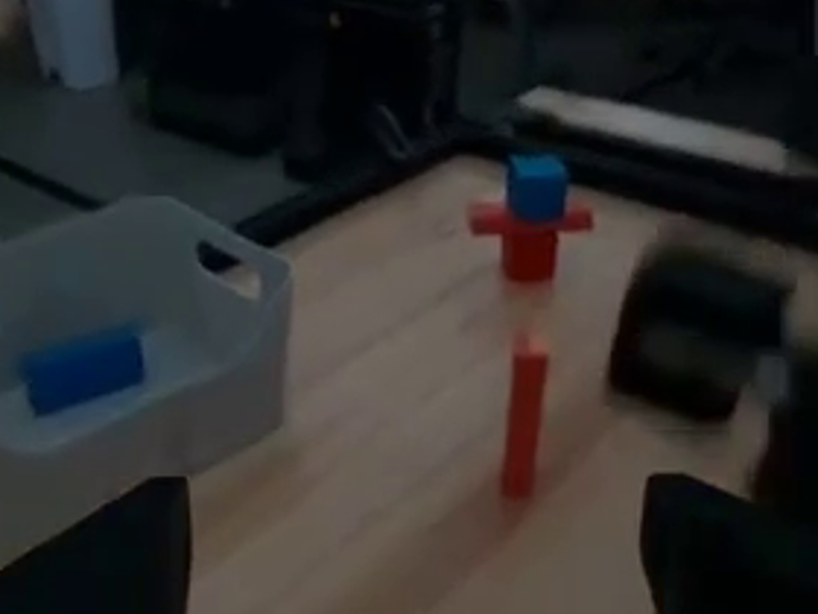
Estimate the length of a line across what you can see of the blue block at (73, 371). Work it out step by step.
Actual span: about 6.1 cm
Endpoints: (28, 387), (141, 349)
Span in the image = sqrt((141 - 28)^2 + (387 - 349)^2) = 119 px
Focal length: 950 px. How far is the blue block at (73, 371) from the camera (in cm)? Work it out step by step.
Depth = focal length * actual span / span in the image = 950 * 6.1 / 119 = 48.7 cm
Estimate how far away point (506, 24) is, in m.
3.919
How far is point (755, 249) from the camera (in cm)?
63.9
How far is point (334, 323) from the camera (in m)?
0.573
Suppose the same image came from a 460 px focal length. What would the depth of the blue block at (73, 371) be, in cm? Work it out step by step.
Depth = focal length * actual span / span in the image = 460 * 6.1 / 119 = 23.6 cm
